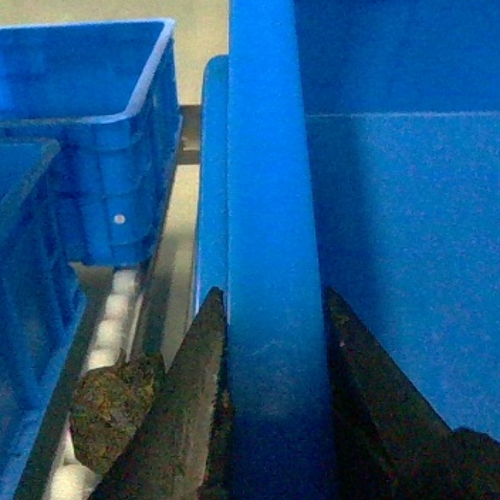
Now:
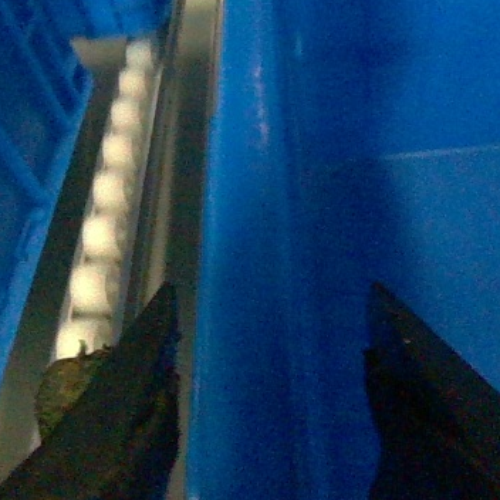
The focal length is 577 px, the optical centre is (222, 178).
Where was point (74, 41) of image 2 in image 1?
[74, 264]
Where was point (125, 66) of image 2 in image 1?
[112, 291]
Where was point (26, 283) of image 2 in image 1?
[16, 479]
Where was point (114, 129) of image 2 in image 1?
[98, 348]
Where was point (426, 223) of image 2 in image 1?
hidden
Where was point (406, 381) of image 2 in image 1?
on the gripper
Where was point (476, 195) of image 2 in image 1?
hidden
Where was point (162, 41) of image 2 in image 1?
[144, 272]
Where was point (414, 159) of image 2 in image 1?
hidden
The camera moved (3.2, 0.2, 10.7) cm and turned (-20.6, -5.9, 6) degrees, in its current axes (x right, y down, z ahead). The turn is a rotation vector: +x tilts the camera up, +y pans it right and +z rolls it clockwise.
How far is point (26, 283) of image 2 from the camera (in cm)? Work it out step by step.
Same point in image 1: (16, 479)
Lens distortion: small
Without the rotation = (16, 479) rotated by (20.6, 5.9, -6) degrees = (118, 258)
Disparity in x = 118 - 26 = 92 px
Pixels from centre = 118 - 222 = -104 px
Depth = (focal length * move right - pixels from centre * move ahead) / disparity = (577 * 3.2 - (-104) * 10.7) / 92 = (1846.4 - (-1112.8)) / 92 = 2959.2 / 92 = 32.2 cm
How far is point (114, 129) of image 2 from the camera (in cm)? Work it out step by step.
Same point in image 1: (98, 348)
Lens distortion: small
Without the rotation = (98, 348) rotated by (20.6, 5.9, -6) degrees = (170, 143)
Disparity in x = 170 - 114 = 56 px
Pixels from centre = 170 - 222 = -52 px
Depth = (focal length * move right - pixels from centre * move ahead) / disparity = (577 * 3.2 - (-52) * 10.7) / 56 = (1846.4 - (-556.4)) / 56 = 2402.8 / 56 = 42.9 cm
